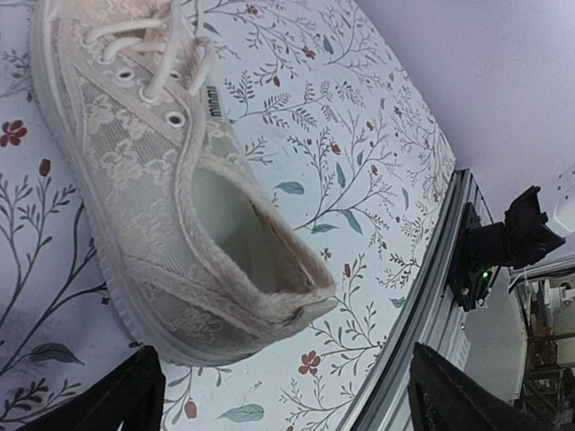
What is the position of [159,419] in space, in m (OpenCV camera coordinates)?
(-0.045, 0.076, 0.087)

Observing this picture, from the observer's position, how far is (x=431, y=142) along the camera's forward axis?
17.22 inches

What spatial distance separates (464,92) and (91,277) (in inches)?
23.47

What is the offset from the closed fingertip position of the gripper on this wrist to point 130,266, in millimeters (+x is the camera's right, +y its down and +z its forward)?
(-55, -32, 5)

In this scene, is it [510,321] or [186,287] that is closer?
[186,287]

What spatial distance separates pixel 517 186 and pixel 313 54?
50.6cm

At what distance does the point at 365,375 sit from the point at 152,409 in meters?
0.184

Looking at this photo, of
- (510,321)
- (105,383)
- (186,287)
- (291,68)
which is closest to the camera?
(105,383)

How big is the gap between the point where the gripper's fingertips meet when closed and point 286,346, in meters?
0.094

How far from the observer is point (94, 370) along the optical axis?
113 mm

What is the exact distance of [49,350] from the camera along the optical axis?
0.335 feet

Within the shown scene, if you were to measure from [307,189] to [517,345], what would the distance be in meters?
0.710

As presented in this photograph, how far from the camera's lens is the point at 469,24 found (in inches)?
15.49

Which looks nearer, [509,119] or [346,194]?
[346,194]

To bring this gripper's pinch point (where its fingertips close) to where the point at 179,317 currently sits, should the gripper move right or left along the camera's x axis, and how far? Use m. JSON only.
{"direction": "left", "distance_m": 0.037}

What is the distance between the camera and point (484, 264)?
371 millimetres

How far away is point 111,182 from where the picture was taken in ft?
0.326

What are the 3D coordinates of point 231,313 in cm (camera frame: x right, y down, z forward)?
(-1.8, 3.4, 9.8)

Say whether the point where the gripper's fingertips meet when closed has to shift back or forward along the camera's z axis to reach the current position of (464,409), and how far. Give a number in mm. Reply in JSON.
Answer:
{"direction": "back", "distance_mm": 36}

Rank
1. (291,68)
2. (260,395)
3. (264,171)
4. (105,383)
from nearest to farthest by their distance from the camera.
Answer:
(105,383)
(260,395)
(264,171)
(291,68)

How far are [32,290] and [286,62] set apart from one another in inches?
10.44

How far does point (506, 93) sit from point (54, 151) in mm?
624

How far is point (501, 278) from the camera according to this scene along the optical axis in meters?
0.522

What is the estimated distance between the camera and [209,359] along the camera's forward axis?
4.16 inches

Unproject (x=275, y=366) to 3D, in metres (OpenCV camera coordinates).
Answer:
(-0.006, 0.096, 0.173)

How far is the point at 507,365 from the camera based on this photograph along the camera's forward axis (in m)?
0.464

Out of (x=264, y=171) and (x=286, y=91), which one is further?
(x=286, y=91)
